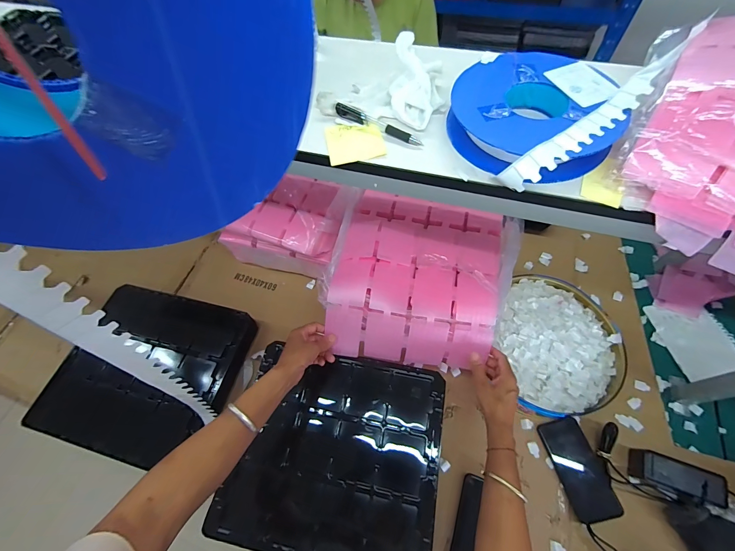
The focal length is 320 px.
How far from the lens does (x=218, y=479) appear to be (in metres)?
0.414

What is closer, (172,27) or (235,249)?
(172,27)

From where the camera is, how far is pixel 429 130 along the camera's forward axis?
449 mm

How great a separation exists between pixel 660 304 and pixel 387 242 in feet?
2.270

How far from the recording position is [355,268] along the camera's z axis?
641mm

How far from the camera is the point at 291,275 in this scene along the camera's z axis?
0.971m

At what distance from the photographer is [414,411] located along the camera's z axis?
0.629 meters

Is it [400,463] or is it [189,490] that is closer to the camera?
[189,490]

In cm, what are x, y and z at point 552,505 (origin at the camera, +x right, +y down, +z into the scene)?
(34.3, 42.6, 59.9)

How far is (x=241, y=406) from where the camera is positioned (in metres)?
0.473

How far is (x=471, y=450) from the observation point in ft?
2.133

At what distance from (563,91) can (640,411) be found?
65.9cm

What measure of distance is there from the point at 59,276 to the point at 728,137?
1.287 meters

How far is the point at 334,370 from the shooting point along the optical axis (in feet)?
2.553

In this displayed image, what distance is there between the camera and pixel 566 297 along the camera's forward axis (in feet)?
2.425

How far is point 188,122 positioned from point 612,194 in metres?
0.426

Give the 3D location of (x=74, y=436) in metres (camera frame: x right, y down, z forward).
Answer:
(-0.601, 0.331, 0.664)

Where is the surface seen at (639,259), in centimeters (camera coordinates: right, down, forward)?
(71.6, -4.1, 85.3)

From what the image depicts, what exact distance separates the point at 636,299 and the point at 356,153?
0.798 meters

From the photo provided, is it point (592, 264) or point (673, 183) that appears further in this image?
point (592, 264)

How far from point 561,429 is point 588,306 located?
0.903 feet

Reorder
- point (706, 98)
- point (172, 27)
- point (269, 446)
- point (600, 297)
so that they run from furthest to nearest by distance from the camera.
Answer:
1. point (600, 297)
2. point (269, 446)
3. point (706, 98)
4. point (172, 27)

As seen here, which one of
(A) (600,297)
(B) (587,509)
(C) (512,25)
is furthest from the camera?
(C) (512,25)
